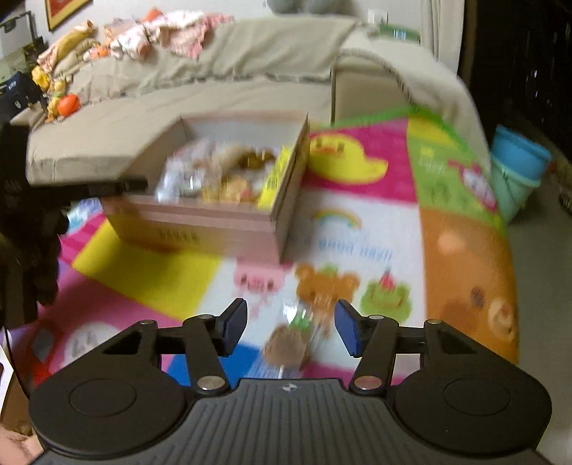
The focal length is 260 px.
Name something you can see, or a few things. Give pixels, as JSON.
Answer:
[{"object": "stick", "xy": [290, 343]}]

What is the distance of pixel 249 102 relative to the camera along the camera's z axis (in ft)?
2.393

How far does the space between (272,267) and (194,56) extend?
3.866 ft

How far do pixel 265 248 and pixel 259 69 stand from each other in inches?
39.64

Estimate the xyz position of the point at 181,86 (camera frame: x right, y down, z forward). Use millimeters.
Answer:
(-483, -686, 971)

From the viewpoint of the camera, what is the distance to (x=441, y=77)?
0.341 metres

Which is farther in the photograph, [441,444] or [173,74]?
[173,74]

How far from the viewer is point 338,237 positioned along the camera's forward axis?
0.885 feet

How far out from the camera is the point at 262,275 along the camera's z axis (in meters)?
0.244

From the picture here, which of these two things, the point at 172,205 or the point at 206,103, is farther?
the point at 206,103

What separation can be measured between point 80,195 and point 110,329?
4.96 inches

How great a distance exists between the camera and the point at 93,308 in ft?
0.699

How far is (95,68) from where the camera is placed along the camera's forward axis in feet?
3.378

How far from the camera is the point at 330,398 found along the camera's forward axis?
2.00 inches

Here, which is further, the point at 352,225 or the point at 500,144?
the point at 500,144

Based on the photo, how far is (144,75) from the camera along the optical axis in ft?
3.417

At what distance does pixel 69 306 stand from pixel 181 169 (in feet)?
0.691

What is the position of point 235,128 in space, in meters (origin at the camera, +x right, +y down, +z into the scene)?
(-0.080, -0.165, 0.363)
